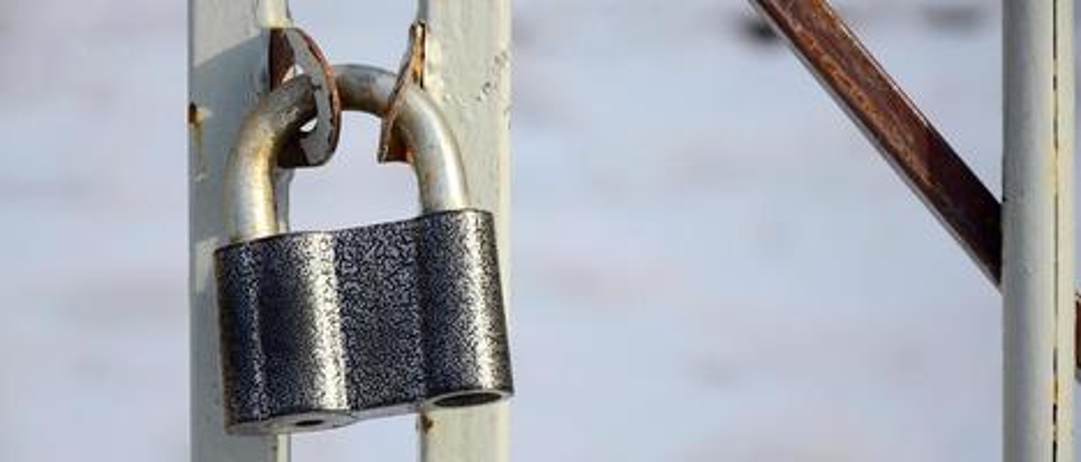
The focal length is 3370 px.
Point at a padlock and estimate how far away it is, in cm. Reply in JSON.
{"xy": [354, 282], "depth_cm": 95.0}
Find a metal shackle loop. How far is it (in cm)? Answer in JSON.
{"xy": [303, 109], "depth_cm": 97.6}
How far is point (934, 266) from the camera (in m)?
1.246
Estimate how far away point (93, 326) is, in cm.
122.2
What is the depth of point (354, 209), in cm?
122.7
